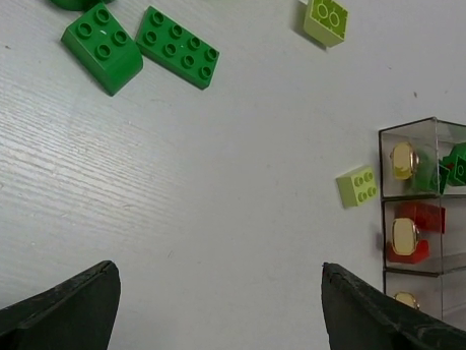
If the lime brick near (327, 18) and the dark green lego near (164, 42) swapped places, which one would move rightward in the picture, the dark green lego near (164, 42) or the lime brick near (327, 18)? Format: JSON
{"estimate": "the dark green lego"}
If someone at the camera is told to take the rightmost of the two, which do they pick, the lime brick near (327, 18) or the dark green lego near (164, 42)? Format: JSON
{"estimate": "the lime brick"}
